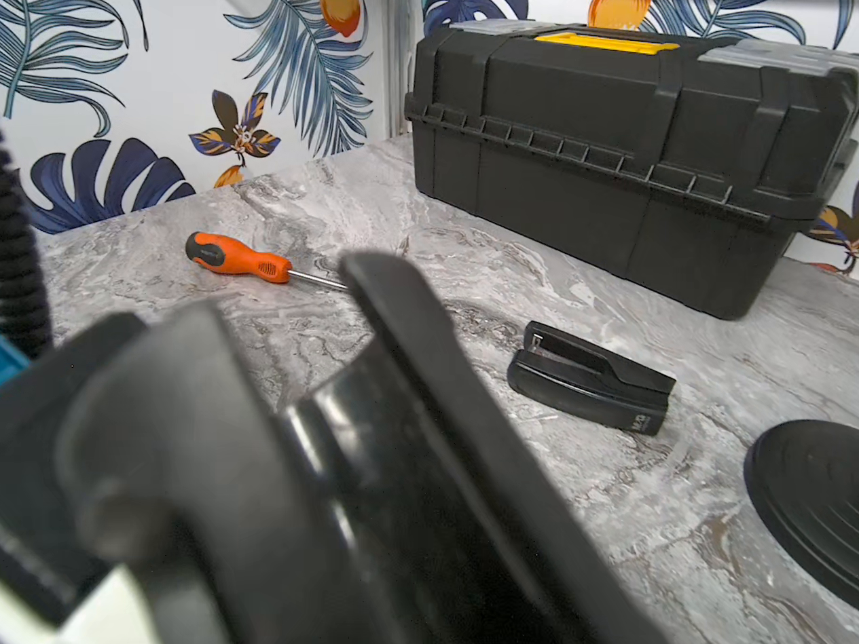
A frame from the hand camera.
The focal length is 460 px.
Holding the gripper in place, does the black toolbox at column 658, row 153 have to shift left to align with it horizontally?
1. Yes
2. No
1

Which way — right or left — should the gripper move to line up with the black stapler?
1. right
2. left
1

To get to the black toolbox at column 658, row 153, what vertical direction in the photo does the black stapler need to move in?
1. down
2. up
2

